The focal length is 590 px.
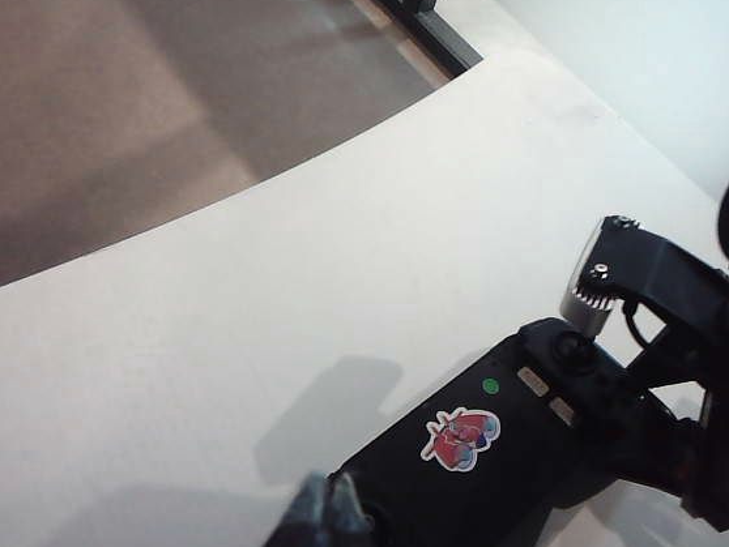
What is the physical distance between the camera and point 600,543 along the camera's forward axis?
0.347 meters

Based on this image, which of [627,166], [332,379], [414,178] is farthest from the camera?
[627,166]

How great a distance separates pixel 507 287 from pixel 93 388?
0.278m

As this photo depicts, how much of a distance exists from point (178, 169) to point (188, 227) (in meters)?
1.097

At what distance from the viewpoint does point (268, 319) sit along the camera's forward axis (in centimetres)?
38.1

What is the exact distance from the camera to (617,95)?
132.4 cm

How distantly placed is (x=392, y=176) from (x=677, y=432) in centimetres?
27.3

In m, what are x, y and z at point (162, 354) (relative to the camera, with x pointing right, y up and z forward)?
(-0.118, -0.048, 0.355)

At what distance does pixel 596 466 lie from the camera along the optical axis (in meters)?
0.343

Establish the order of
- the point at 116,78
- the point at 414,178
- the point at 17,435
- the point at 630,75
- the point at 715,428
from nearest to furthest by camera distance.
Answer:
the point at 715,428
the point at 17,435
the point at 414,178
the point at 630,75
the point at 116,78

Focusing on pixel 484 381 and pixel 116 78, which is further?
pixel 116 78

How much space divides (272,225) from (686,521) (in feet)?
1.081

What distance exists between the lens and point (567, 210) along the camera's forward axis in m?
0.489

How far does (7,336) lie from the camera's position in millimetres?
343

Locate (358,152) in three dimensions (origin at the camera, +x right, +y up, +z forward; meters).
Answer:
(-0.005, 0.098, 0.478)

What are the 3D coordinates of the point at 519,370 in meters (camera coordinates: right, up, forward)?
(0.096, -0.060, 0.365)

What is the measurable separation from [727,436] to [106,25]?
178.5 centimetres

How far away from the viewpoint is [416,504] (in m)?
0.307

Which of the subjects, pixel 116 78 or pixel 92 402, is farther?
pixel 116 78

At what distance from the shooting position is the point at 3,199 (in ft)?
4.238

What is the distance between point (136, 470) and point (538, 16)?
1.473m

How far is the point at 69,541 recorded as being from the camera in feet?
0.970

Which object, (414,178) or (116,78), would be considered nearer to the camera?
(414,178)
